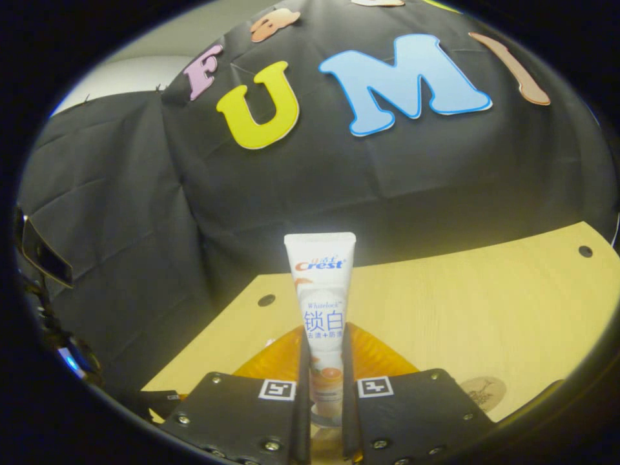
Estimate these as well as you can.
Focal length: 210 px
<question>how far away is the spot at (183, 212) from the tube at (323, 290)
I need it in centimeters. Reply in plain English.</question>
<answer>Looks like 75.2 centimeters.</answer>
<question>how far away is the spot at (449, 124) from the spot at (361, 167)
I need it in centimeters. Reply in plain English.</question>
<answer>Looks like 23.7 centimeters.</answer>
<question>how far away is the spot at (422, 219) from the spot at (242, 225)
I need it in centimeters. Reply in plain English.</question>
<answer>Looks like 52.0 centimeters.</answer>
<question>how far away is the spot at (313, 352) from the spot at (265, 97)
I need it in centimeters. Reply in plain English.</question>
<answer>Looks like 65.1 centimeters.</answer>
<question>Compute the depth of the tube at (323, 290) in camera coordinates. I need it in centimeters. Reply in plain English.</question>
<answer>That's 11.0 centimeters.</answer>
